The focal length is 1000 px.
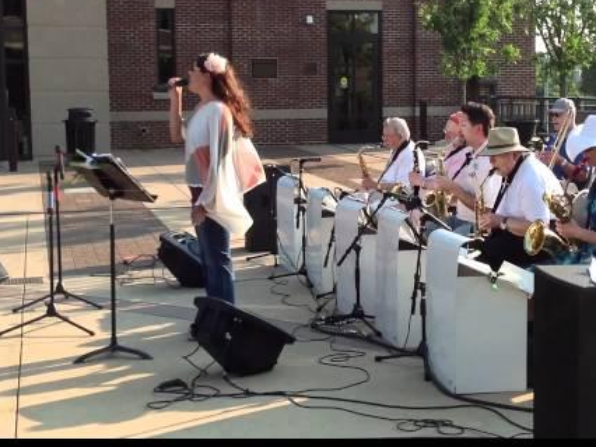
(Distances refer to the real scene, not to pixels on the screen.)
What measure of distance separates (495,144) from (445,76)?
17564mm

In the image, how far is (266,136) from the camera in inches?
994

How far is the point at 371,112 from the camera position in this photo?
25800 millimetres

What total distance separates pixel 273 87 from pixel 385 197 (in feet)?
59.6

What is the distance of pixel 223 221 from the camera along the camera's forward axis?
6.86 metres

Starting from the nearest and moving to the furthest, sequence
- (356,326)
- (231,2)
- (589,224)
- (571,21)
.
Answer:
(589,224) < (356,326) < (571,21) < (231,2)

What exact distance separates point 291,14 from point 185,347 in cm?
1861

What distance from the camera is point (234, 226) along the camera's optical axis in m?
6.83

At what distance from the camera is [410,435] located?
5406 millimetres

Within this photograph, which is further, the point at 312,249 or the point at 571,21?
the point at 571,21

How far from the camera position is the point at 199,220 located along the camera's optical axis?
22.4 feet

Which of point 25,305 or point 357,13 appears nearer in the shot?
point 25,305

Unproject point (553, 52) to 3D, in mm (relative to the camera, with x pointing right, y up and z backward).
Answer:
(5259, 3530, -20353)

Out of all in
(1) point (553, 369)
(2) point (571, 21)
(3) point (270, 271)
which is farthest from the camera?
(2) point (571, 21)

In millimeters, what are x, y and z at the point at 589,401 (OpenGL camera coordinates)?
(1302, -797, -4453)

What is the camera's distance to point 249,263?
10.4m

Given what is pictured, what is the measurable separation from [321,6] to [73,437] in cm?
2069

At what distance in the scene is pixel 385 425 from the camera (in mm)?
5568

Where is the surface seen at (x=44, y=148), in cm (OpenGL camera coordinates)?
(-559, 166, -2248)

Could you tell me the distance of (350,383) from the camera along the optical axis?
6376 millimetres

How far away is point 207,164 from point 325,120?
1878 cm

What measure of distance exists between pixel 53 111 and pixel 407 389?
57.5 ft

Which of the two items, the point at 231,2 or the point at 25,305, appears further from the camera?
the point at 231,2
